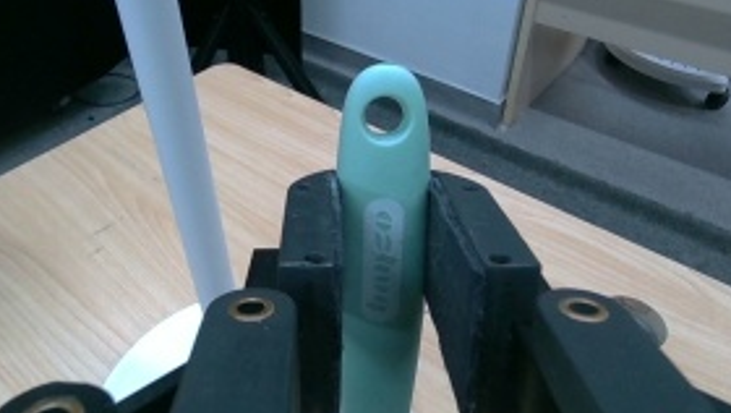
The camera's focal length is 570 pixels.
Give the 3D distance separating point (225, 6) and the pale green utensil at pixel (379, 262). -> A straight line from point (225, 6) to the pale green utensil at pixel (379, 262) would be 162.1 cm long.
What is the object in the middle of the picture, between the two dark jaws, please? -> A pale green utensil handle with a hole
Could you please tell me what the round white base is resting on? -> A light wooden tabletop
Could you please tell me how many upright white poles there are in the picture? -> There is one upright white pole.
